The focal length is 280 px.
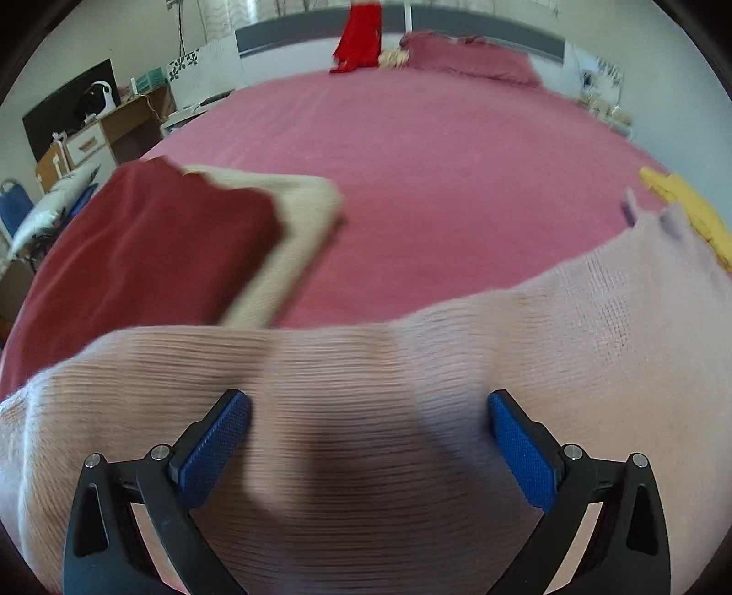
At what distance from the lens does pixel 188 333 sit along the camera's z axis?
0.097 m

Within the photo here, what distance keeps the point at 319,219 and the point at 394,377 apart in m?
0.102

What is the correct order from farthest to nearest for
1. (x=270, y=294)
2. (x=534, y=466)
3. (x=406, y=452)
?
(x=270, y=294), (x=406, y=452), (x=534, y=466)

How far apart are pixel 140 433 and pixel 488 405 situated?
133mm

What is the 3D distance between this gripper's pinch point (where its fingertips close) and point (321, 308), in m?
0.040

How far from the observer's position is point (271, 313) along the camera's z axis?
127mm

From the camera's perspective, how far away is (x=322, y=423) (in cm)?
9.1

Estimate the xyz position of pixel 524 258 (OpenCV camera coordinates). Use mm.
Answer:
(88, -28, 141)

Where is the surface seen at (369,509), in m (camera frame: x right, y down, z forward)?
(0.001, 0.067, 0.077)

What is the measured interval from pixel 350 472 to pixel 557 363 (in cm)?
9.6

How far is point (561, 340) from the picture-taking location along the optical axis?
10.8 centimetres

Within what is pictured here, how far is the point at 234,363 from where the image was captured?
0.100 meters

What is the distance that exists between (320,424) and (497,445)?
6.2 centimetres

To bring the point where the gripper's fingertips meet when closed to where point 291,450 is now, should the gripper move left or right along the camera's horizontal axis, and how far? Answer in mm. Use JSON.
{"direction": "left", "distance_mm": 25}

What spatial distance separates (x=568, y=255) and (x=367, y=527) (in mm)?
177

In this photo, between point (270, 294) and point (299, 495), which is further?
point (270, 294)

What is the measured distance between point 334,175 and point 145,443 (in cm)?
21.5

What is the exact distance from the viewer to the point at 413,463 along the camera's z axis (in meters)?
0.084

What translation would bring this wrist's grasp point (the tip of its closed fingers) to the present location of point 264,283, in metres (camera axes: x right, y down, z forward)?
(-0.050, -0.047, 0.002)

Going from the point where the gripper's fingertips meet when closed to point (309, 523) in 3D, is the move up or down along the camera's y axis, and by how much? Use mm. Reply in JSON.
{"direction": "down", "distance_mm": 38}

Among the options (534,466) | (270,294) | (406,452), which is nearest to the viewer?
(534,466)

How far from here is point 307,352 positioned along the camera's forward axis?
0.107 metres

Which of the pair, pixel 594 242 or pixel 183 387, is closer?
pixel 183 387

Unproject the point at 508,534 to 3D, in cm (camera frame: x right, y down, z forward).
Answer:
(5.2, 8.3, 7.0)

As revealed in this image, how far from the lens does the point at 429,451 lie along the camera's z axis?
3.39 inches

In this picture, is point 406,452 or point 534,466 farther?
point 406,452

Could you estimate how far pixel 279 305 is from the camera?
13.0cm
